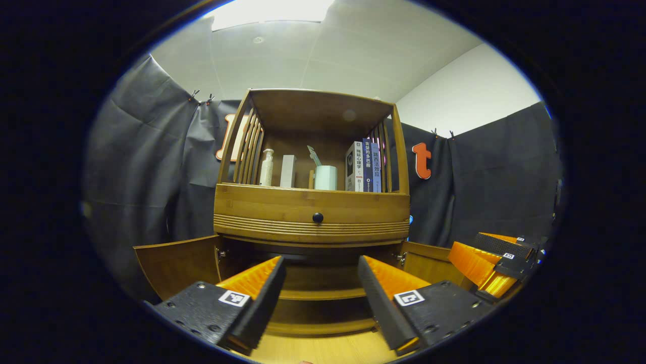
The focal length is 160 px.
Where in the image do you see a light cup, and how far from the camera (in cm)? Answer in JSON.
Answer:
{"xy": [326, 177], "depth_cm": 56.3}

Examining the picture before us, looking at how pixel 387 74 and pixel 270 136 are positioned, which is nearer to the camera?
pixel 270 136

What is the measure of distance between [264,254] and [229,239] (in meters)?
0.320

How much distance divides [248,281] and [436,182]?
1.167 metres

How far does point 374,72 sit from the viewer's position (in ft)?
4.805

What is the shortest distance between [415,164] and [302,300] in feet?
3.294

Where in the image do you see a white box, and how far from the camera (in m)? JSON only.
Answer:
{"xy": [288, 171], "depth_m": 0.689}

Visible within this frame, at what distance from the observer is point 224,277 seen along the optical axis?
345 mm

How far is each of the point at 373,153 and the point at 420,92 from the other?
1.745 metres

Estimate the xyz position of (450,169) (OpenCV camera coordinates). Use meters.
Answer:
(0.971, -0.126, 0.941)

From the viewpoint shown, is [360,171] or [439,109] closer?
[360,171]

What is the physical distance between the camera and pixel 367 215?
1.313 feet

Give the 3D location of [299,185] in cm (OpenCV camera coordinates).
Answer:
(-11.4, 0.9, 78.0)

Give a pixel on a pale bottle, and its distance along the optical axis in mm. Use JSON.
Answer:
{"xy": [266, 167], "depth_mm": 639}

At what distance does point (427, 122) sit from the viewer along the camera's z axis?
1336mm

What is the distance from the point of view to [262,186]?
1.270 feet

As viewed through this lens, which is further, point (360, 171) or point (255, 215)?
point (360, 171)

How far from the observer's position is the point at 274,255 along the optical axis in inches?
27.53

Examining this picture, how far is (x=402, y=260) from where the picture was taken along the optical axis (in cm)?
38.2

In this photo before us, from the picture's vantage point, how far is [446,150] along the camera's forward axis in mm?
976

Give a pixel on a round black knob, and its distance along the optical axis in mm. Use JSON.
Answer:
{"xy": [318, 218], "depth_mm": 376}
